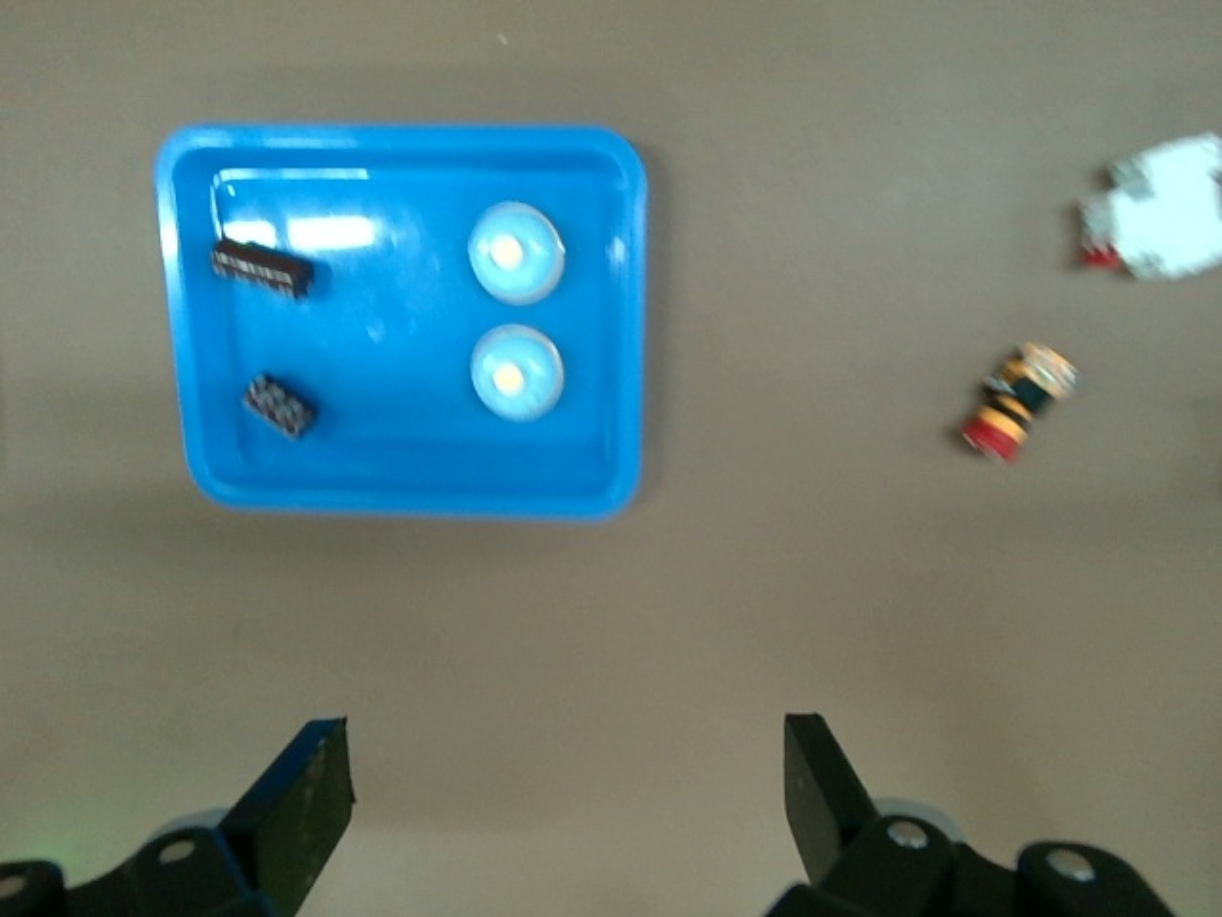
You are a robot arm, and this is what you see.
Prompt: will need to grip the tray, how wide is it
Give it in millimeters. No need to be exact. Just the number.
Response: 328

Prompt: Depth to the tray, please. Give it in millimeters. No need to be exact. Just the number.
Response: 522

